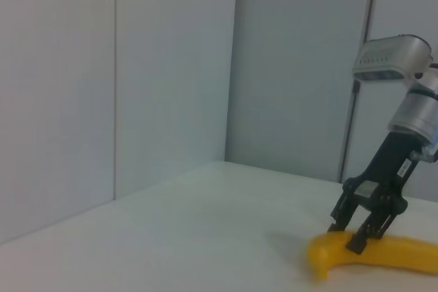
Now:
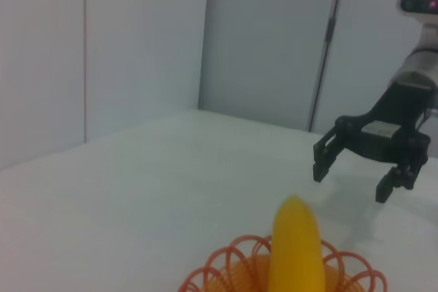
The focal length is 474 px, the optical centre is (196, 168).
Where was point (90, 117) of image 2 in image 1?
[120, 174]
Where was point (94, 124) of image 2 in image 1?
[123, 181]
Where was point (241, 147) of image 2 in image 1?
[271, 201]
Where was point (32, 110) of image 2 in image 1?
[63, 171]
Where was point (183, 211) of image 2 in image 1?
[217, 274]
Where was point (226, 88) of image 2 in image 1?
[253, 140]
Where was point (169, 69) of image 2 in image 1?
[195, 124]
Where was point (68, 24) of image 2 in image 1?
[99, 86]
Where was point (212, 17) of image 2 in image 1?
[237, 71]
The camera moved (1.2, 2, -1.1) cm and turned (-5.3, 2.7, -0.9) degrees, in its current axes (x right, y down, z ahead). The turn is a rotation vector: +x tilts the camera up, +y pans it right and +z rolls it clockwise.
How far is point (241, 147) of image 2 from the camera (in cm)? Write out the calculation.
Match in image 1: (271, 201)
Lens distortion: small
With the camera's turn undone = (271, 201) rotated by (5.3, -2.7, 0.9) degrees = (248, 158)
Parallax in y = 158 − 147 = 11 px
Pixels from centre = 158 − 168 = -10 px
Depth = (focal length × move down − pixels from centre × move ahead) ÷ parallax = (474 × 2 − (-10) × (-1.1)) ÷ 11 = (948 − 11) ÷ 11 = 937 ÷ 11 = 85.2 cm
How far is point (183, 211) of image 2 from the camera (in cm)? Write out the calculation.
Match in image 1: (217, 274)
Lens distortion: small
With the camera's turn undone = (217, 274) rotated by (5.3, -2.7, 0.9) degrees = (193, 229)
Parallax in y = 229 − 211 = 18 px
Pixels from centre = 229 − 168 = 61 px
Depth = (focal length × move down − pixels from centre × move ahead) ÷ parallax = (474 × 2 − 61 × (-1.1)) ÷ 18 = (948 − (-67.1)) ÷ 18 = 1015.1 ÷ 18 = 56.4 cm
